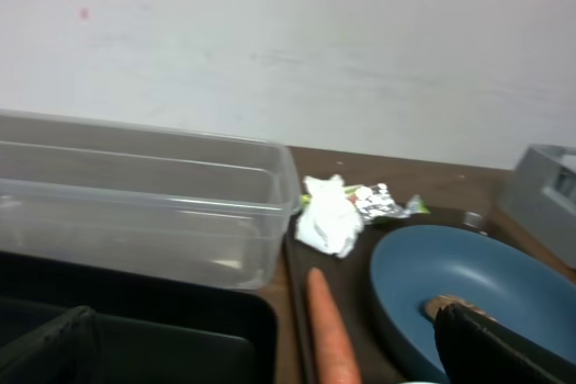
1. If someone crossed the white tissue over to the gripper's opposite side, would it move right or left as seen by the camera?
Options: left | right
left
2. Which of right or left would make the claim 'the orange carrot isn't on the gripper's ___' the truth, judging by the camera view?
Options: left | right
left
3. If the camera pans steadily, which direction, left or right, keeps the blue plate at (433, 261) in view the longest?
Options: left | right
right
